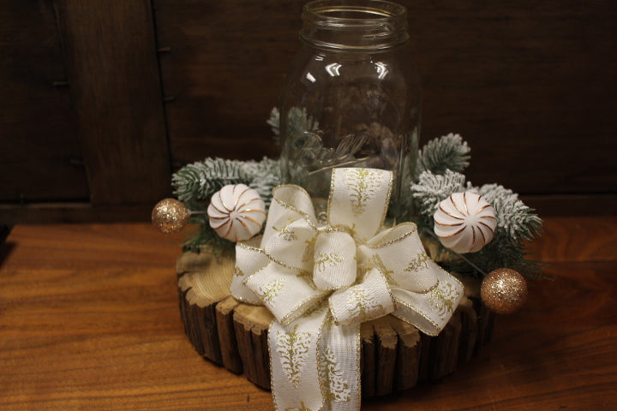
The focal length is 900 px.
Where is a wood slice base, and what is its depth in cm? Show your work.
Pixel: (379, 337)
Edge pixels: (181, 312), (474, 353)
Apparent span = sqrt((474 - 181)**2 + (353 - 312)**2) = 296 px
Actual span ~ 20.0 cm
Distance = focal length * actual span / apparent span = 900 * 20.0 / 296 = 60.8 cm
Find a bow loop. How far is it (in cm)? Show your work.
Pixel: (359, 199)
Edge pixels: (353, 232), (366, 169)
Apparent span = sqrt((366 - 353)**2 + (232 - 169)**2) = 64 px
Actual span ~ 4.3 cm
Distance = focal length * actual span / apparent span = 900 * 4.3 / 64 = 60.5 cm
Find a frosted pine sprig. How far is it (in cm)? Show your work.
Pixel: (444, 155)
Edge pixels: (417, 163), (470, 148)
Apparent span = sqrt((470 - 417)**2 + (163 - 148)**2) = 55 px
Actual span ~ 4.1 cm
Distance = focal length * actual span / apparent span = 900 * 4.1 / 55 = 67.1 cm
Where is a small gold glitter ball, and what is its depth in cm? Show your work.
Pixel: (504, 291)
Edge pixels: (480, 287), (526, 294)
Apparent span = sqrt((526 - 480)**2 + (294 - 287)**2) = 47 px
Actual span ~ 3.0 cm
Distance = focal length * actual span / apparent span = 900 * 3.0 / 47 = 57.4 cm
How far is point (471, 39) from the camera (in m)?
0.735
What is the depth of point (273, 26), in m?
0.730
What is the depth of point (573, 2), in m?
0.725
